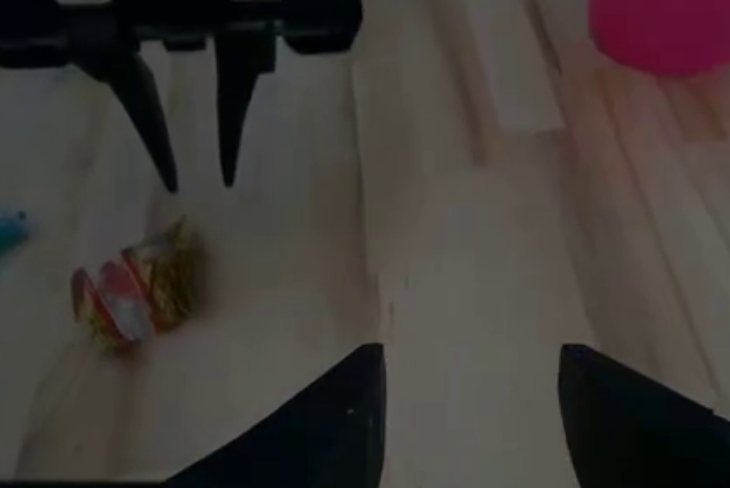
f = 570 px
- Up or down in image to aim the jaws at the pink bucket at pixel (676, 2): up
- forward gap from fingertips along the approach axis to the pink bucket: 27.5 cm
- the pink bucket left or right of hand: right
